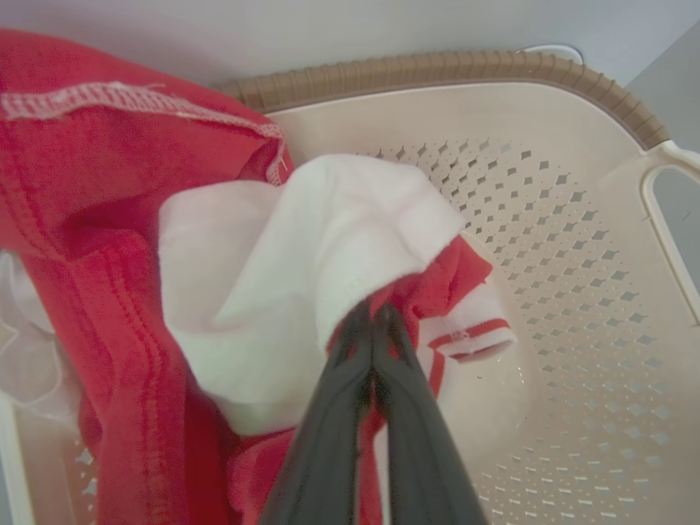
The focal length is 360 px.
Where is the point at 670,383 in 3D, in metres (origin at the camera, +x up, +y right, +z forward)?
(-0.060, 0.159, 0.158)

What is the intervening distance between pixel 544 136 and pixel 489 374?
0.170 meters

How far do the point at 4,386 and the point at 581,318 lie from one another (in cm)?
28.9

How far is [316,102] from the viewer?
0.587ft

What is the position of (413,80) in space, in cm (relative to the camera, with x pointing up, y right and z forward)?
(8.9, 3.1, 17.5)

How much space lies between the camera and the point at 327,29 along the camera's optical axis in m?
0.150

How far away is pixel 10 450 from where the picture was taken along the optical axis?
14.4cm

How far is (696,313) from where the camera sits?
0.144 metres

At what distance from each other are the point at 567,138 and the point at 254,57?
152 millimetres

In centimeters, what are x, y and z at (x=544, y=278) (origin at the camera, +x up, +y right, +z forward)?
(-1.0, 12.4, 21.7)

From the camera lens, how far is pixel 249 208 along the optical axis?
0.138 metres

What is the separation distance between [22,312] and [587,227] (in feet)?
0.910

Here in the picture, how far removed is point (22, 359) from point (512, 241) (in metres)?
0.267

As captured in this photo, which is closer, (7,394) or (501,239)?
(7,394)

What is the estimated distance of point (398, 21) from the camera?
15.6 centimetres

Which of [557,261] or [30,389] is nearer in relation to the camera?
[30,389]

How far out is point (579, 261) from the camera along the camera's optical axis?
0.192 m

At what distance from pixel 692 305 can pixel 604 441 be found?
8.8cm

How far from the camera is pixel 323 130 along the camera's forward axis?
0.184 metres

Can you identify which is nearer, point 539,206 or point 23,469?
point 23,469

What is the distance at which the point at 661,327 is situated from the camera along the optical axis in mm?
158
